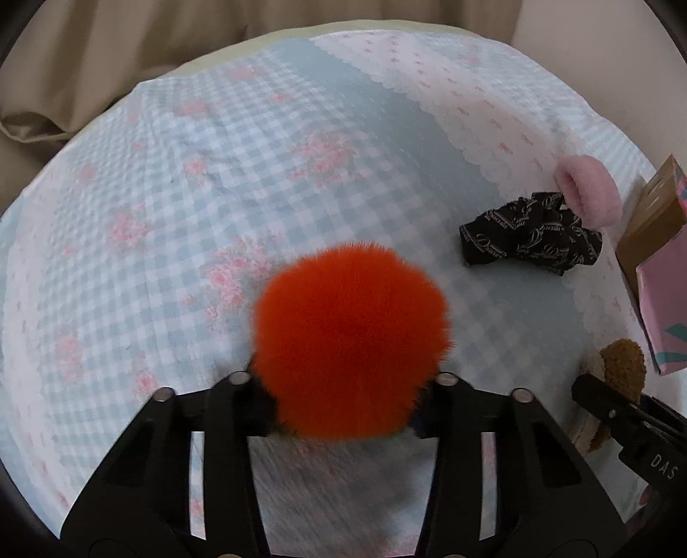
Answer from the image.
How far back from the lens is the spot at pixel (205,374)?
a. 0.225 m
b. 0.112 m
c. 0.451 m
b. 0.112 m
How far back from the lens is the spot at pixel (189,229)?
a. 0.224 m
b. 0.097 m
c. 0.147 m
c. 0.147 m
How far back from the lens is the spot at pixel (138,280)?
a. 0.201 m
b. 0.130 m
b. 0.130 m
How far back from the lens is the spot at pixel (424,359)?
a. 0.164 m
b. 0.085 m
b. 0.085 m
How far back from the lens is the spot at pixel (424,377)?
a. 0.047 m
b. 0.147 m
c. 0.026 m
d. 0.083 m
d. 0.083 m
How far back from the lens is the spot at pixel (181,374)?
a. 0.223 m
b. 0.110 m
b. 0.110 m
